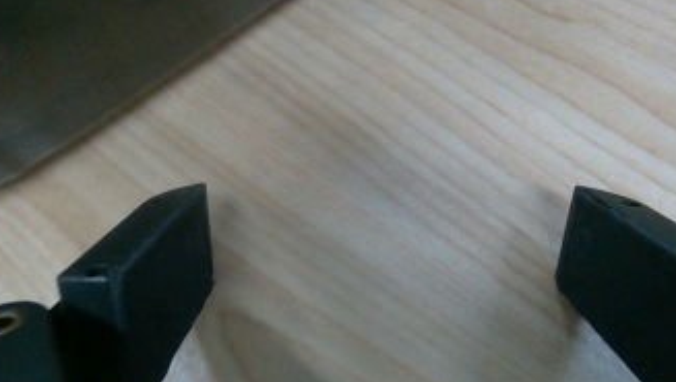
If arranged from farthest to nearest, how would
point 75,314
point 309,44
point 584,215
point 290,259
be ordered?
1. point 309,44
2. point 290,259
3. point 584,215
4. point 75,314

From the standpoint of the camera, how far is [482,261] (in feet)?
0.337

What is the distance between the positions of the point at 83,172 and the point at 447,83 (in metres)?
0.100

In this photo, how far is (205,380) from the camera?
9.2cm

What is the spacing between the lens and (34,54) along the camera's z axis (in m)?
0.094

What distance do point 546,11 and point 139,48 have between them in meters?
0.119

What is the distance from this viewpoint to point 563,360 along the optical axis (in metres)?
0.093

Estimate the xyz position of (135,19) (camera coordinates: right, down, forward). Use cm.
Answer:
(-4.8, -4.1, 10.6)

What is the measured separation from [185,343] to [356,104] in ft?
0.240

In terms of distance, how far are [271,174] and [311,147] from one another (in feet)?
0.041

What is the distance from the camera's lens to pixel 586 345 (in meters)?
0.094

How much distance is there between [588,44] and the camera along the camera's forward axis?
132 millimetres

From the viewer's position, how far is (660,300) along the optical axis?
0.065 metres

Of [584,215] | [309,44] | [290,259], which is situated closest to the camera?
[584,215]

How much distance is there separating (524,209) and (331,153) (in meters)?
0.049

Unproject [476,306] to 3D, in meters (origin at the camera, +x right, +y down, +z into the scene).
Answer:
(0.030, 0.025, 0.098)

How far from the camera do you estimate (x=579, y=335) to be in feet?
0.312

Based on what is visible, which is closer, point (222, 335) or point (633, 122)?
point (222, 335)

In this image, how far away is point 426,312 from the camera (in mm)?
98

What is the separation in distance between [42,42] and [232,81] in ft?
0.152

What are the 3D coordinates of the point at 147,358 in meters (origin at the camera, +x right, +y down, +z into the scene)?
(-0.028, 0.025, 0.066)

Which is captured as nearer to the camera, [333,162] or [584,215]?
[584,215]
